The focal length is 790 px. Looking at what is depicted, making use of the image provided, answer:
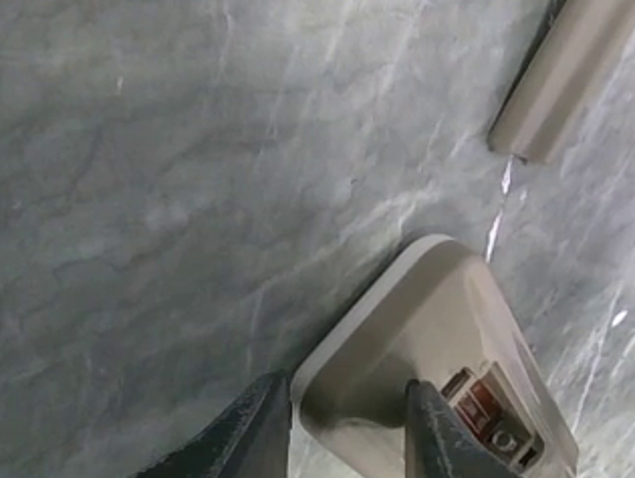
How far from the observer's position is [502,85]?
0.160 m

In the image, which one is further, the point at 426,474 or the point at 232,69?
the point at 232,69

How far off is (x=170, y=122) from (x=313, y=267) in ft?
0.145

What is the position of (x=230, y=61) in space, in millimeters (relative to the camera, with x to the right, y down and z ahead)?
(-12, -25, 117)

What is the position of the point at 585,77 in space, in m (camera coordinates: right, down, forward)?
(0.059, -0.035, 0.172)

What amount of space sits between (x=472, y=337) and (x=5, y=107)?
9.8 cm

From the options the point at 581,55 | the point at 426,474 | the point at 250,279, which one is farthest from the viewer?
the point at 581,55

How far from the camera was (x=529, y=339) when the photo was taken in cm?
22.0

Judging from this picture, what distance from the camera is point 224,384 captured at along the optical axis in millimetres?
146

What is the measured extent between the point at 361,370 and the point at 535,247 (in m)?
0.073

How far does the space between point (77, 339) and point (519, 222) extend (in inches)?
4.31

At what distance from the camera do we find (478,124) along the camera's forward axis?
16.1 centimetres

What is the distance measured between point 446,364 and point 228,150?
0.065 meters

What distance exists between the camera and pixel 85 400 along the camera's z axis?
5.01 inches

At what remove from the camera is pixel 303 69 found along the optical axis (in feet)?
0.413

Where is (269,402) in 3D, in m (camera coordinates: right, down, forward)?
(-0.008, 0.026, 0.126)

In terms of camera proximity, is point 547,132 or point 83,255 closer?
point 83,255

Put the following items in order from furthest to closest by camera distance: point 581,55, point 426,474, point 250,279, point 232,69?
point 581,55 → point 250,279 → point 232,69 → point 426,474

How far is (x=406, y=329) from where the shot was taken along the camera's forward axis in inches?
5.87

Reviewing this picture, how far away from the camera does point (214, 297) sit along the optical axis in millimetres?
135

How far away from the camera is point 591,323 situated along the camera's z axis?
0.800ft

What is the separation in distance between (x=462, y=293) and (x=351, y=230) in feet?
0.084

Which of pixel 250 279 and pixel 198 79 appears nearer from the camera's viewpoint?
pixel 198 79
